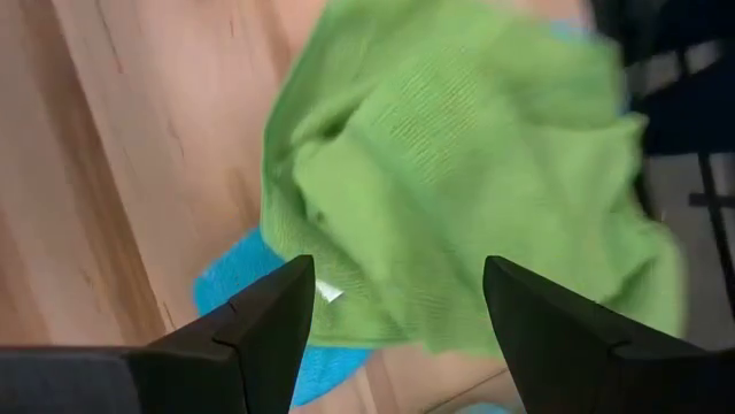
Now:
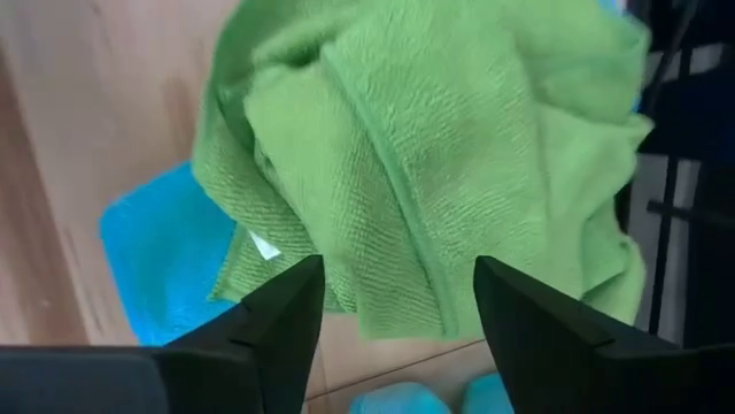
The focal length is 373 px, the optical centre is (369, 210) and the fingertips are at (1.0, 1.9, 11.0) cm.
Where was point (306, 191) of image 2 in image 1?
[355, 234]
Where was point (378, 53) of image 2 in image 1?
[393, 112]
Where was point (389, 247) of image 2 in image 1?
[435, 266]
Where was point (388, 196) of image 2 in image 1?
[422, 224]
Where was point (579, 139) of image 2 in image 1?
[575, 147]
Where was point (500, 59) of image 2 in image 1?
[486, 98]
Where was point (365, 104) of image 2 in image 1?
[390, 154]
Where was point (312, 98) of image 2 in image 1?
[347, 158]
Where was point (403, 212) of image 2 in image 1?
[437, 235]
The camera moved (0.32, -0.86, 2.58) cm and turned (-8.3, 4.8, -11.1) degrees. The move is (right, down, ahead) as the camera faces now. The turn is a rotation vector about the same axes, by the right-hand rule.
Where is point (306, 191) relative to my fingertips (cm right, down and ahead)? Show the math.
In image 1: (355, 234)
Lens distortion: small
Without the rotation = (355, 234) rotated by (8.3, -4.8, 11.1) degrees = (324, 174)
Shift in x = 324 - 306 = 18 px
Pixels from centre = 324 - 369 = -45 px
Depth = (focal length · move right - pixels from centre · move ahead) / shift = (373 · 0.32 - (-45) · 2.58) / 18 = (119.36 - (-116.1)) / 18 = 235.46 / 18 = 13.1 cm
Right of the camera = (x - centre x) · depth / focal length = (306 - 369) · 13.1 / 373 = -2.2 cm
Down from the camera = (y - centre y) · depth / focal length = (191 - 210) · 13.1 / 373 = -0.7 cm
From the fingertips = (right, down, depth) - fingertips = (-2.2, -0.7, 13.1) - (1.0, 1.9, 11.0) = (-3.2, -2.6, 2.1) cm
If I closed now, would that point be between the fingertips? no
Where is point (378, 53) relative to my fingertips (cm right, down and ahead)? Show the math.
In image 1: (393, 112)
Lens distortion: small
Without the rotation = (393, 112) rotated by (8.3, -4.8, 11.1) degrees = (387, 56)
Shift in x = 387 - 378 = 9 px, too small to triangulate
Estimated depth ≈ 11.3 cm
Right of the camera = (x - centre x) · depth / focal length = (378 - 369) · 11.3 / 373 = 0.3 cm
Down from the camera = (y - centre y) · depth / focal length = (53 - 210) · 11.3 / 373 = -4.8 cm
From the fingertips = (right, down, depth) - fingertips = (0.3, -4.8, 11.3) - (1.0, 1.9, 11.0) = (-0.7, -6.7, 0.3) cm
If I closed now, would that point be between the fingertips? no
